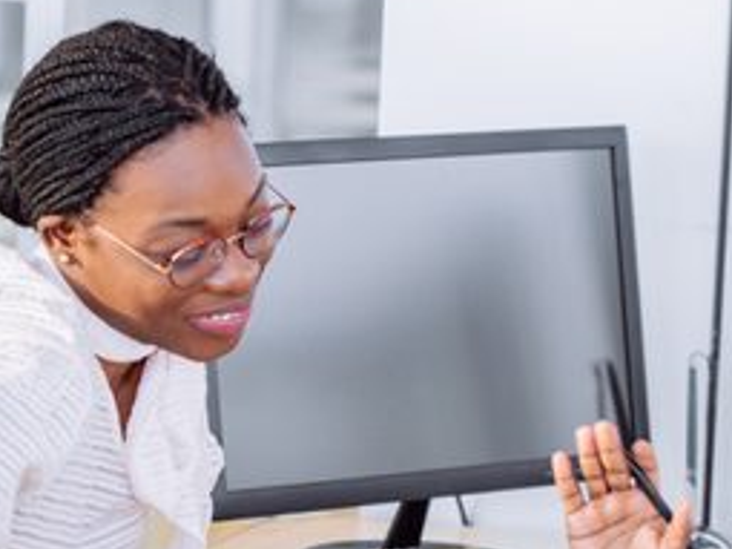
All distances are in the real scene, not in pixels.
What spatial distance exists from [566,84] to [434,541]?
587 mm

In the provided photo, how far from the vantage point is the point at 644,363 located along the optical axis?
551cm

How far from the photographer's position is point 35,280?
168 inches

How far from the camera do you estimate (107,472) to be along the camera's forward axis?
14.3 feet

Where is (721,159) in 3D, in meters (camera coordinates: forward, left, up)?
(5.62, -0.40, 0.13)

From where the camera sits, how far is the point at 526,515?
573 cm

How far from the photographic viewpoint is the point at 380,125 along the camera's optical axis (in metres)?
5.86

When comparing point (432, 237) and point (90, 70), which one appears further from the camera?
point (432, 237)

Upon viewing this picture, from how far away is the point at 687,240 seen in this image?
5.62 meters

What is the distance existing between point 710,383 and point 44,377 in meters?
1.57

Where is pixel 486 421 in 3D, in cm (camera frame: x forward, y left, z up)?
(521, -13, -15)

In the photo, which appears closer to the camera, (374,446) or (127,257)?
(127,257)

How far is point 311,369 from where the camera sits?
5.01 metres

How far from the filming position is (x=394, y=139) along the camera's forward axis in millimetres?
5103

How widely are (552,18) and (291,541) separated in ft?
2.31

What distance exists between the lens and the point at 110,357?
4325mm

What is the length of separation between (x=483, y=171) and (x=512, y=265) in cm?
10

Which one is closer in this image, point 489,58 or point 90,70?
point 90,70

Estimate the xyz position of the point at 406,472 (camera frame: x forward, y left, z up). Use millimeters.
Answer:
(5107, -41, -204)

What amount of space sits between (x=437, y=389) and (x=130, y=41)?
956mm

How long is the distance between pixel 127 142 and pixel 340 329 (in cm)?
87
